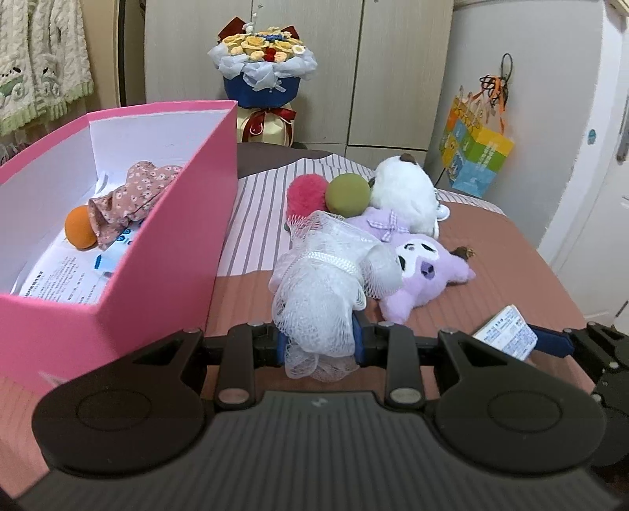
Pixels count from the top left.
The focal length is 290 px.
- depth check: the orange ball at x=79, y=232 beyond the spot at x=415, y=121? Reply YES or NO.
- NO
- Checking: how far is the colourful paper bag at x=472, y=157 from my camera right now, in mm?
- ~656 mm
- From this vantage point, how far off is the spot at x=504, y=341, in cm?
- ~16.4 cm
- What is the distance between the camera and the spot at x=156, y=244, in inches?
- ~4.0 in
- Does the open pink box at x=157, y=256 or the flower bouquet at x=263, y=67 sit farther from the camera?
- The flower bouquet
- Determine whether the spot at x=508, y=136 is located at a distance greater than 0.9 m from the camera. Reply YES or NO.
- NO
